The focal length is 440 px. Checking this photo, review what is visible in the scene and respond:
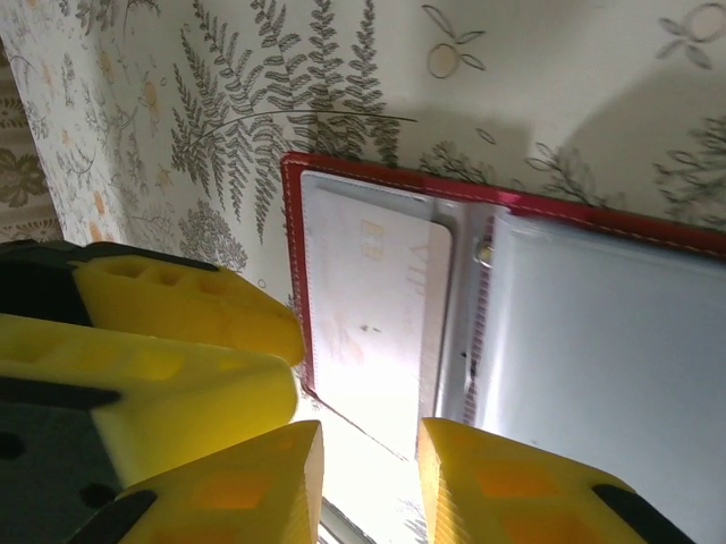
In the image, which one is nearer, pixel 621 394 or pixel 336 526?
pixel 621 394

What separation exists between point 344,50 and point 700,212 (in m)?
0.098

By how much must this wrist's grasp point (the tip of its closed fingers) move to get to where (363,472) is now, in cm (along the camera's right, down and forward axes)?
(-0.2, 5.3, 10.1)

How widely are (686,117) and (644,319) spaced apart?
0.037m

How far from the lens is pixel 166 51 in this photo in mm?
201

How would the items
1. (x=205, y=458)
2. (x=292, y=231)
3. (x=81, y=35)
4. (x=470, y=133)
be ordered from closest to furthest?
(x=205, y=458) → (x=470, y=133) → (x=292, y=231) → (x=81, y=35)

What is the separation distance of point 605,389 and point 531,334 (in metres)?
0.019

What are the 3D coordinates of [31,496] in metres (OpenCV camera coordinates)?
(-0.059, 0.040, 0.077)

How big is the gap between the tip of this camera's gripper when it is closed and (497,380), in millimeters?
40

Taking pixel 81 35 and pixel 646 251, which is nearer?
pixel 646 251

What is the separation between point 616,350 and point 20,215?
642 mm

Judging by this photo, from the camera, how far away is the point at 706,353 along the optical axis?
0.259 feet

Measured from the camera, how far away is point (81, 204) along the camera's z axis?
1.305ft

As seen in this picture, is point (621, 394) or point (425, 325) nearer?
point (621, 394)

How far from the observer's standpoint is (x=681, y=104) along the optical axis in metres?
0.078

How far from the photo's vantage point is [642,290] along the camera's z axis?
0.274 ft

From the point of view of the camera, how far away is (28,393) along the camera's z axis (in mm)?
73

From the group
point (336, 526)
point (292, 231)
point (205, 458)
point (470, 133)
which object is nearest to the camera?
point (205, 458)

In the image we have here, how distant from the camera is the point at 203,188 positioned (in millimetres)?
217

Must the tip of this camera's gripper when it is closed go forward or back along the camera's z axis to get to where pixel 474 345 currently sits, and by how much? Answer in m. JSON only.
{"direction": "forward", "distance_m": 0.023}

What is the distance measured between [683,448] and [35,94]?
19.98 inches

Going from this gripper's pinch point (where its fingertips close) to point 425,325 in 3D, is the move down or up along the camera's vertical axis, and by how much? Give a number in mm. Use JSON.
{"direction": "up", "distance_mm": 20}

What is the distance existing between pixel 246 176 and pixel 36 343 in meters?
0.114

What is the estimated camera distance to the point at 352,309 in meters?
0.149

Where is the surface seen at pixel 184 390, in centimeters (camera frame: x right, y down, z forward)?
(-3.4, 2.2, 8.3)

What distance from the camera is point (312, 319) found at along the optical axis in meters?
0.171

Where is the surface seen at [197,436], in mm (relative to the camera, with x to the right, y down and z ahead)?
(-32, 32, 84)
